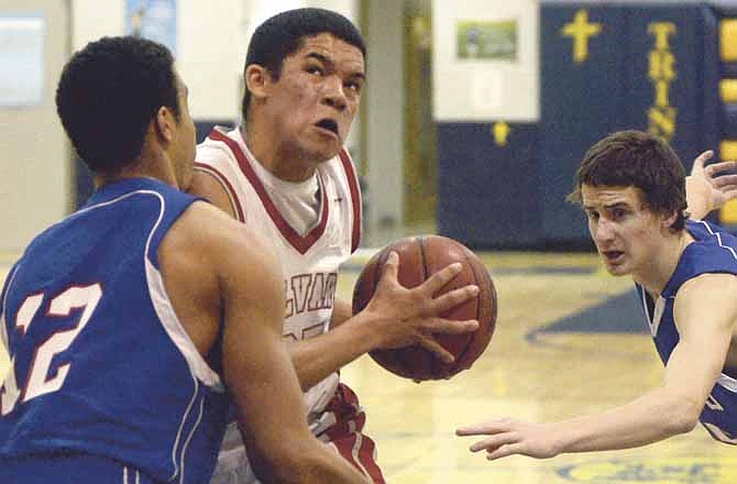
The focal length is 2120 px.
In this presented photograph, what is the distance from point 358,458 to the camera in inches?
179

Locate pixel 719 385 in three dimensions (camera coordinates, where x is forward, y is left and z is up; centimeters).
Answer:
(477, -79, -32)

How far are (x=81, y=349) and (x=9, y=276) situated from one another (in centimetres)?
29

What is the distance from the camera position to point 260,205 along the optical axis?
4336mm

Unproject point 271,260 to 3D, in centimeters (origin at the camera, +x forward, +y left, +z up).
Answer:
(324, 15, -3)

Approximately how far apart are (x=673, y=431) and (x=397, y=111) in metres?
20.5

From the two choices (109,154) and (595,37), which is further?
(595,37)

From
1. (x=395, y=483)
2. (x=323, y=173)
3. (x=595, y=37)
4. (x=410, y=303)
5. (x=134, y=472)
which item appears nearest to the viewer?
(x=134, y=472)

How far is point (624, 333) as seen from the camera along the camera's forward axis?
12.0 meters

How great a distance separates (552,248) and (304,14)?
14.8m

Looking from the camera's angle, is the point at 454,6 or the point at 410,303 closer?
the point at 410,303

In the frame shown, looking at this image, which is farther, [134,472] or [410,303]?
[410,303]

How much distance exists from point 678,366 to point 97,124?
139cm

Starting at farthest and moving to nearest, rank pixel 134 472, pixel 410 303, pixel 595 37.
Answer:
pixel 595 37 > pixel 410 303 > pixel 134 472

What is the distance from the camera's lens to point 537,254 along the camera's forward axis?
62.3 ft

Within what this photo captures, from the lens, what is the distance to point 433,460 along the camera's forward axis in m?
7.49

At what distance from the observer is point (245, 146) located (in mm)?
4404

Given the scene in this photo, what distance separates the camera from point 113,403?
3.11 meters

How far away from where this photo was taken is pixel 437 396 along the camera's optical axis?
945cm

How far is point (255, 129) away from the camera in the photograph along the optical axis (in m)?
4.43

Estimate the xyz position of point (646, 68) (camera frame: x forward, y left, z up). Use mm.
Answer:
(18477, -2425, 1512)

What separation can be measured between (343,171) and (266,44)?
19.5 inches

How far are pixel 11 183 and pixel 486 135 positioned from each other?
14.4 ft
